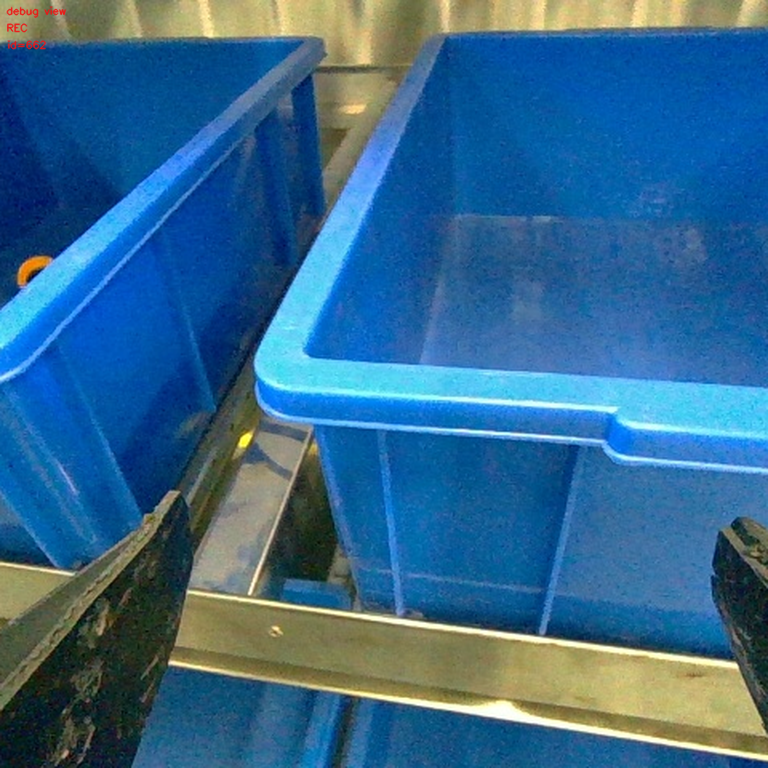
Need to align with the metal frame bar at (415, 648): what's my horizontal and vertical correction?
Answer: left by 0.0 inches, down by 7.6 inches
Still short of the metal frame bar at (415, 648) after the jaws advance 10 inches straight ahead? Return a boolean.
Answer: false
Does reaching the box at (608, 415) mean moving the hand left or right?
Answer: right
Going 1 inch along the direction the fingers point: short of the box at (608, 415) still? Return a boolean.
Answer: true
